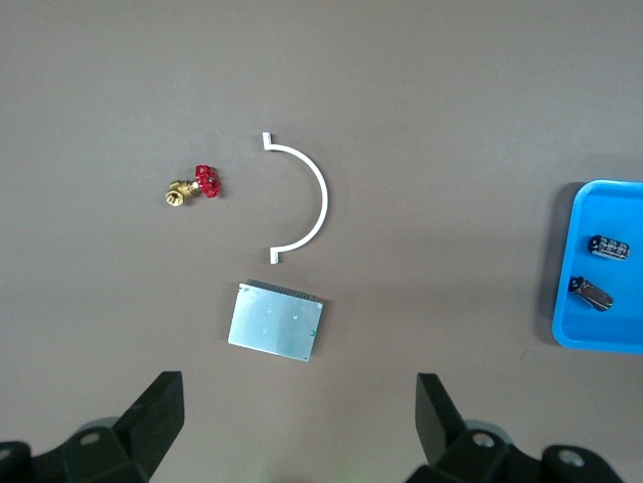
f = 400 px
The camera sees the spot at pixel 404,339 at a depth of 65 centimetres.
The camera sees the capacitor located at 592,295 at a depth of 60 centimetres.
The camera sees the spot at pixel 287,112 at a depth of 60 centimetres.
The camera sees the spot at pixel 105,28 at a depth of 59 centimetres.
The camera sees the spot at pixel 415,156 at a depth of 61 centimetres.
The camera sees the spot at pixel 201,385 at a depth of 67 centimetres.
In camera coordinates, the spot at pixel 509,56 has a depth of 58 centimetres.
